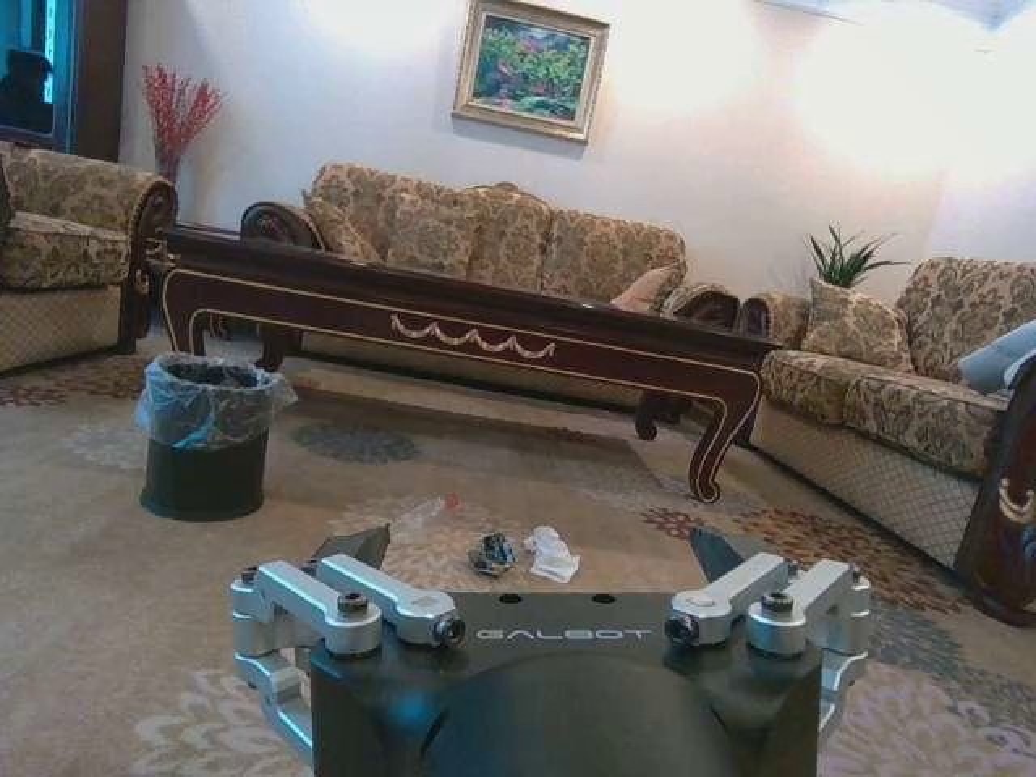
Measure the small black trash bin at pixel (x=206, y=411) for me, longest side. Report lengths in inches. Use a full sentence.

In real life, the small black trash bin at pixel (x=206, y=411) is about 13.1 inches long.

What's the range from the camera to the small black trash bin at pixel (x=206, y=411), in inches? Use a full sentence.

The camera sees the small black trash bin at pixel (x=206, y=411) at a depth of 45.2 inches.

